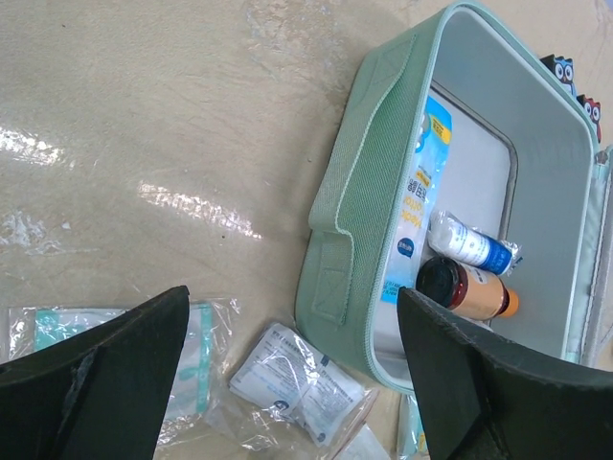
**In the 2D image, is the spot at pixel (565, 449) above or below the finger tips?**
below

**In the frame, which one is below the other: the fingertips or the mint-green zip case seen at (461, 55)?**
the fingertips

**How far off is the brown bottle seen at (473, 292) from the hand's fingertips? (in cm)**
19.8

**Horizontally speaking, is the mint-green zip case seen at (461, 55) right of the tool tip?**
yes

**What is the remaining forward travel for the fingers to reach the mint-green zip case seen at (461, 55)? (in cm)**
20.6

